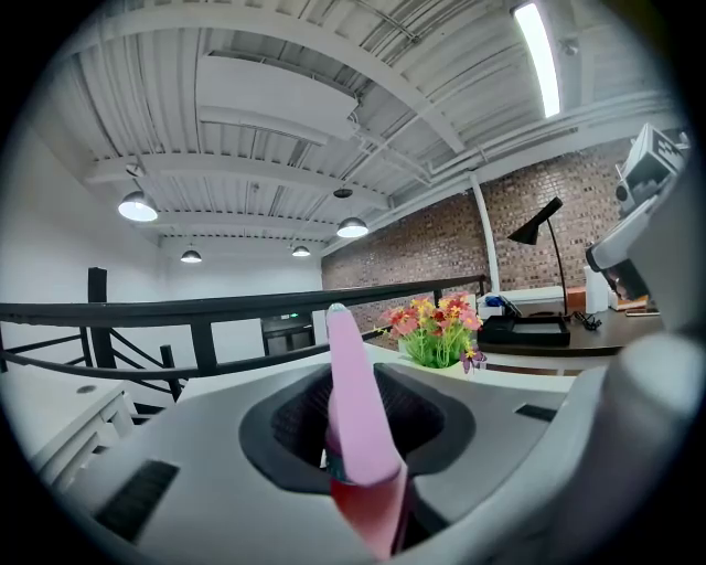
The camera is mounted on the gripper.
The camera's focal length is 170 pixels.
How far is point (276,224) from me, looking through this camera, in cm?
Approximately 385.6 centimetres.
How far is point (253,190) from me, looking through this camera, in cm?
Approximately 265.8 centimetres.
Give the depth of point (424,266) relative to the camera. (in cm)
Approximately 319.2 centimetres.
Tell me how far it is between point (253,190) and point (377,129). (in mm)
Approximately 2422 millimetres.
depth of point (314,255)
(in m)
Approximately 5.924 metres.
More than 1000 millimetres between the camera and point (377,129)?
Yes.
